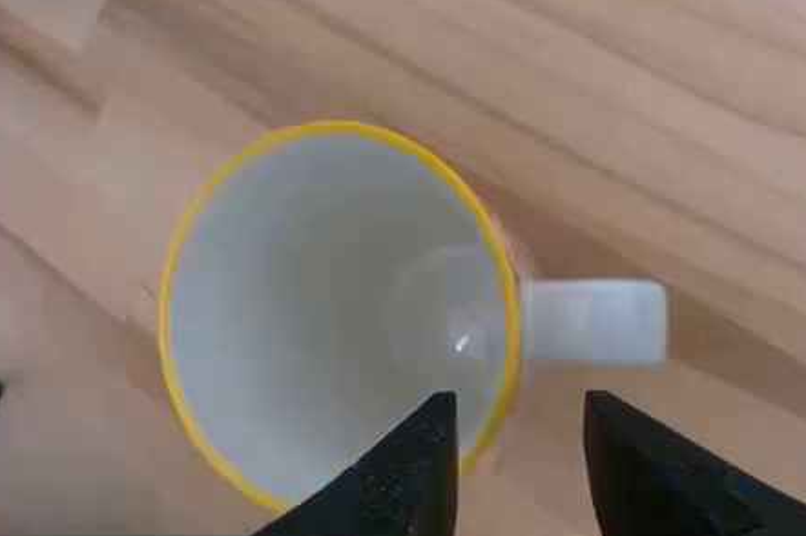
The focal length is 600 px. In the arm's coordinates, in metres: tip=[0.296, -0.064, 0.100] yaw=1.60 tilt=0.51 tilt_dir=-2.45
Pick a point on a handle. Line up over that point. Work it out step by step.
Handle: at (595, 319)
Spot straight below the gripper: (604, 377)
Gap right in the picture: about 0.009 m
Gap up in the picture: about 0.018 m
Picture right, in the arm's axes = (cos(yaw), sin(yaw)) = (cos(1.60), sin(1.60)) = (-0.029, 1.000)
Picture up, in the arm's axes = (-sin(yaw), cos(yaw)) = (-1.000, -0.029)
Move = gap right * picture right + gap up * picture up = 0.009 * (-0.029, 1.000) + 0.018 * (-1.000, -0.029) = (-0.018, 0.008) m
New position = tip + move = (0.296, -0.064) + (-0.018, 0.008) = (0.278, -0.056) m
Distance to move = sqrt((-0.018)^2 + 0.008^2) = 0.01970 m
Lined up before the move (within 0.02 m)? 0.01970 < 0.02, so yes
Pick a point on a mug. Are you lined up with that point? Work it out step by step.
Mug: at (316, 292)
Spot straight below the gripper: (604, 377)
Gap right in the picture: about -0.077 m
Gap up in the picture: about 0.027 m
Picture right, in the arm's axes = (cos(yaw), sin(yaw)) = (cos(1.60), sin(1.60)) = (-0.029, 1.000)
Picture up, in the arm's axes = (-sin(yaw), cos(yaw)) = (-1.000, -0.029)
Move = gap right * picture right + gap up * picture up = -0.077 * (-0.029, 1.000) + 0.027 * (-1.000, -0.029) = (-0.025, -0.078) m
New position = tip + move = (0.296, -0.064) + (-0.025, -0.078) = (0.271, -0.142) m
Distance to move = sqrt((-0.025)^2 + (-0.078)^2) = 0.082 m
Lined up (within 0.02 m)? 0.082 >= 0.02, so no
